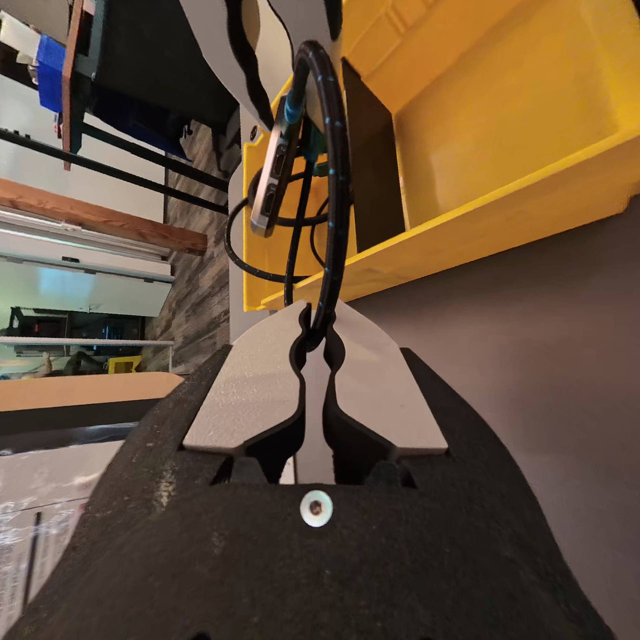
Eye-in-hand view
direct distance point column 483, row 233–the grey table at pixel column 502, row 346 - 0.088 metres
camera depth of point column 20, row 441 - 0.238 metres
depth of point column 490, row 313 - 0.203 metres
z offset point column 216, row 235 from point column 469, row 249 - 2.532 metres
